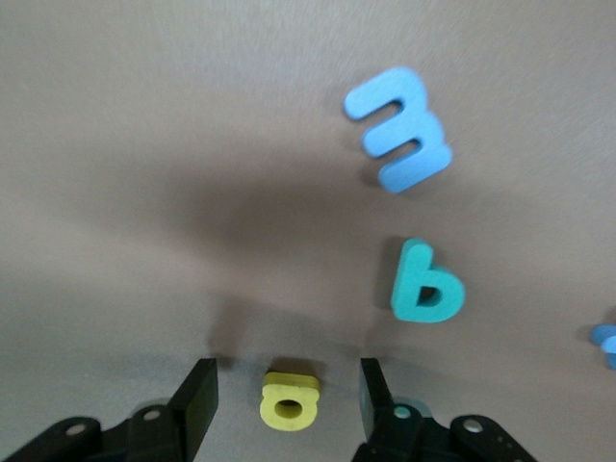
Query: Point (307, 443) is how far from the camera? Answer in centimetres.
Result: 17.1
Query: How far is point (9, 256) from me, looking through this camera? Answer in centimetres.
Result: 13.9
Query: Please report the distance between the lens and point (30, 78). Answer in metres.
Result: 0.119
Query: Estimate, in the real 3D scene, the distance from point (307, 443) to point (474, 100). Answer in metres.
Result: 0.159
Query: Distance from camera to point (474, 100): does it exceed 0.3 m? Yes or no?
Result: no
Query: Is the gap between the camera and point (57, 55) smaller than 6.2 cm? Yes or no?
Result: no
